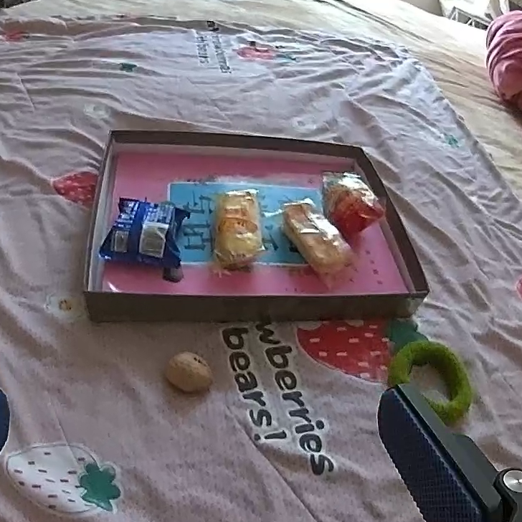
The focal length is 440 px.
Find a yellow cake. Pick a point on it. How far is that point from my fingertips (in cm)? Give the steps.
Where the fingertips would meet: at (196, 374), depth ≈ 13.1 cm
Yellow cake: at (237, 226), depth ≈ 40.4 cm
Forward = object depth - fingertip depth = 40.4 - 13.1 = 27.3 cm
Right of the fingertips ≈ 3.7 cm
Down from the fingertips ≈ -6.4 cm
Total distance = √(forward² + right² + down²) = √(27.3² + 3.7² + (-6.4)²) = 28.3 cm
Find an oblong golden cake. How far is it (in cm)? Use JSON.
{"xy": [315, 238], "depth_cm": 40.4}
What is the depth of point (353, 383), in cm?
33.3
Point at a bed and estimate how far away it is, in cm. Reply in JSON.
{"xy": [348, 5], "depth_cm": 117.0}
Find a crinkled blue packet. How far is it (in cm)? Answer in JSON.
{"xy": [144, 234], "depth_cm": 38.8}
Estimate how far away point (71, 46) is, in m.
0.703
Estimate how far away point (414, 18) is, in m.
1.232
